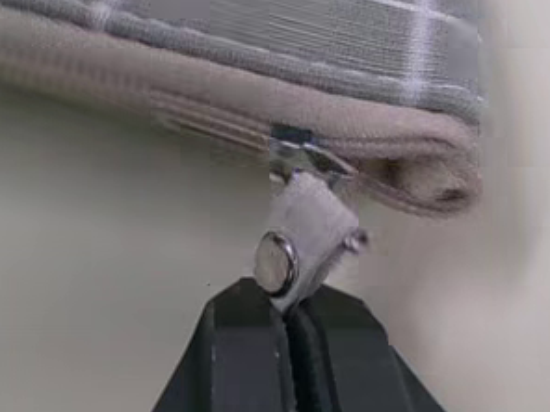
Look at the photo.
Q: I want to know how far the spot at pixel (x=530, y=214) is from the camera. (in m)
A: 0.136 metres.
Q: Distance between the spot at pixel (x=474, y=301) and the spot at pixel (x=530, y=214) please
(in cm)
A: Best guess: 2.5 centimetres.
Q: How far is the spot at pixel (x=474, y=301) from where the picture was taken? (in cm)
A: The depth is 12.1 centimetres.
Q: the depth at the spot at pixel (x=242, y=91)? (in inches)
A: It's about 4.1 inches away.
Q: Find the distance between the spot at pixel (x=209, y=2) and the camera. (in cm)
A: It's 10.9 centimetres away.
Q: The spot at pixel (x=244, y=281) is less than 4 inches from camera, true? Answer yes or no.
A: Yes.
